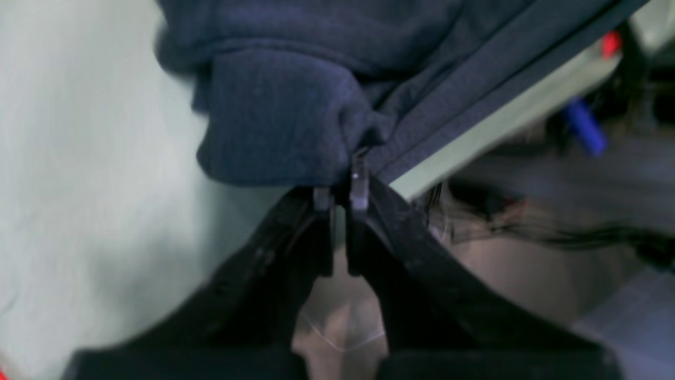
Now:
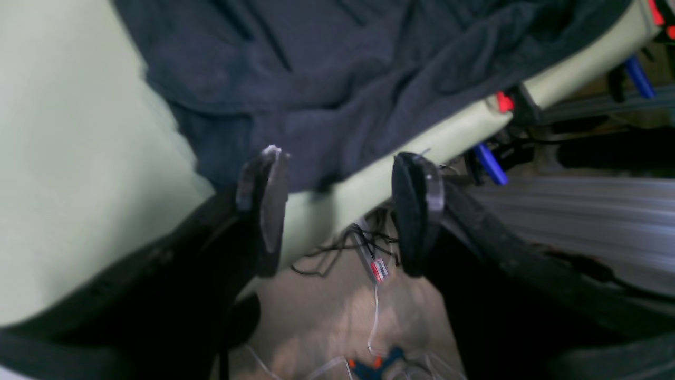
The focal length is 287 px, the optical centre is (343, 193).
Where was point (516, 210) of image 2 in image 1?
[612, 184]
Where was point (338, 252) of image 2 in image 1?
hidden
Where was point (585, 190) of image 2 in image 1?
out of view
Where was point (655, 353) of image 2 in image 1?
on the gripper
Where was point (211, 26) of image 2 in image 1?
out of view
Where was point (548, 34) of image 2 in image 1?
out of view
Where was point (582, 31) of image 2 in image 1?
out of view
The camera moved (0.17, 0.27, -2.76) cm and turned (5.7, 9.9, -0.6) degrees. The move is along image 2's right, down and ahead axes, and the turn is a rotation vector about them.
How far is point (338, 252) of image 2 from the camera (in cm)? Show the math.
Match in image 1: hidden, so can't triangulate
Depth by eye ≈ 100.4 cm
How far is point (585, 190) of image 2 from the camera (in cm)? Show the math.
Match in image 1: out of view, so can't triangulate
Depth by eye ≈ 28.7 cm
